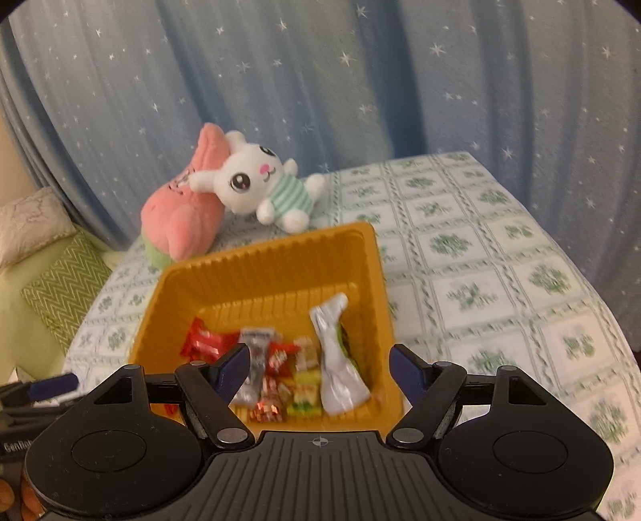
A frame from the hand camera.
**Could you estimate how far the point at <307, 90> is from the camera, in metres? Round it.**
Close to 0.57 m.

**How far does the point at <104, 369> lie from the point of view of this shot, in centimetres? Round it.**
Roughly 36 cm.

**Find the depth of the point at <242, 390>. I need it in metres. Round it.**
The depth is 0.26 m.

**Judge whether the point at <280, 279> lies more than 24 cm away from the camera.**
Yes.

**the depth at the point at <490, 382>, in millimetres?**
About 79 mm.

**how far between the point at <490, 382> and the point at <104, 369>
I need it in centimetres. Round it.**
It comes to 49 cm.

